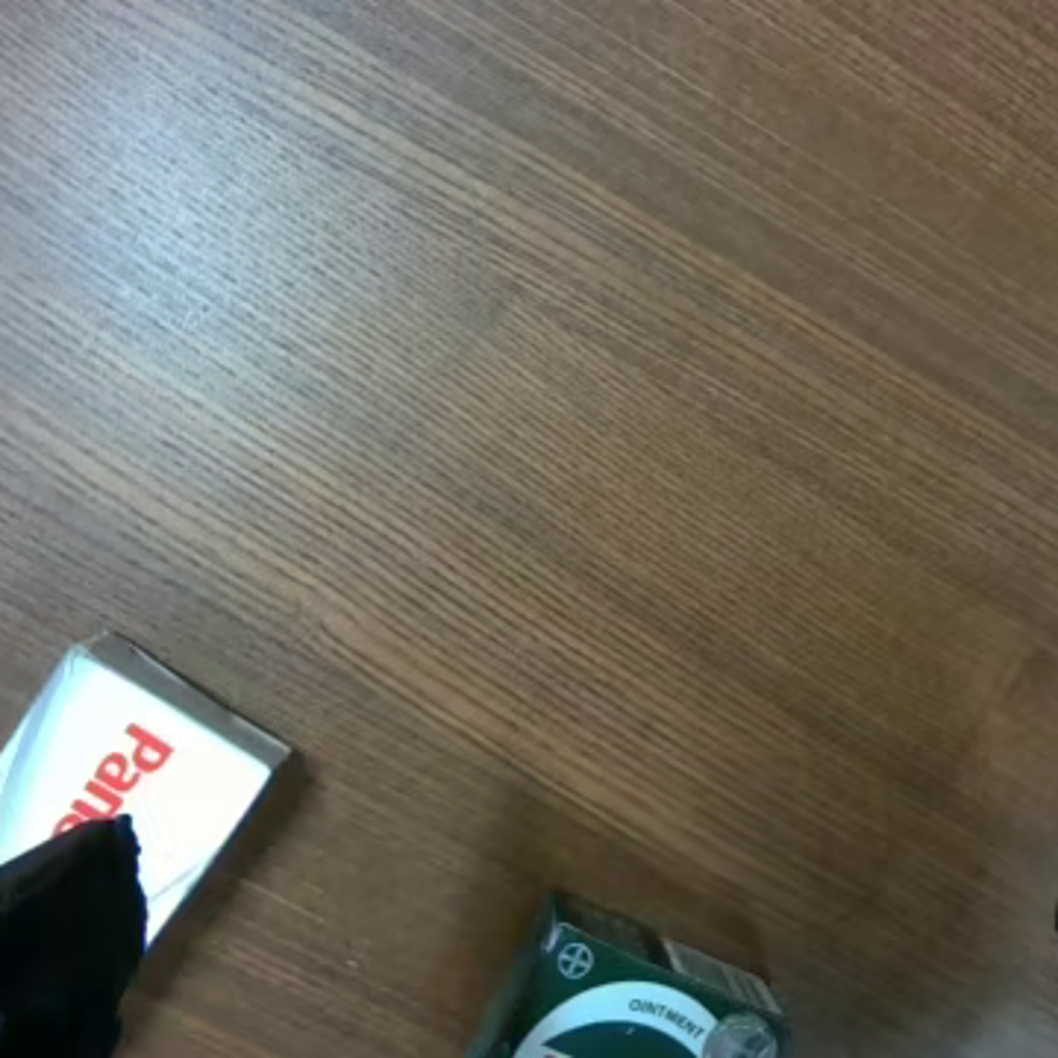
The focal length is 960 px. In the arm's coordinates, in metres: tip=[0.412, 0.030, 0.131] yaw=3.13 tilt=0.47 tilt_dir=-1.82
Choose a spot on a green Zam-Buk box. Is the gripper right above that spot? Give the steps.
Green Zam-Buk box: at (615, 994)
Spot straight below the gripper: (533, 669)
Offset right in the picture ≈ 0.018 m
Offset up in the picture ≈ -0.069 m
Picture right, in the arm's axes = (cos(yaw), sin(yaw)) = (cos(3.13), sin(3.13)) = (-1.000, 0.012)
Picture up, in the arm's axes = (-sin(yaw), cos(yaw)) = (-0.012, -1.000)
Move = offset right × picture right + offset up × picture up = 0.018 × (-1.000, 0.012) + (-0.069) × (-0.012, -1.000) = (-0.017, 0.069) m
Goal = tip + move = (0.412, 0.030) + (-0.017, 0.069) = (0.395, 0.099) m
Length of the move = √((-0.017)² + 0.069²) = 0.071 m
Lined up (within 0.02 m)? 0.071 ≥ 0.02, so no
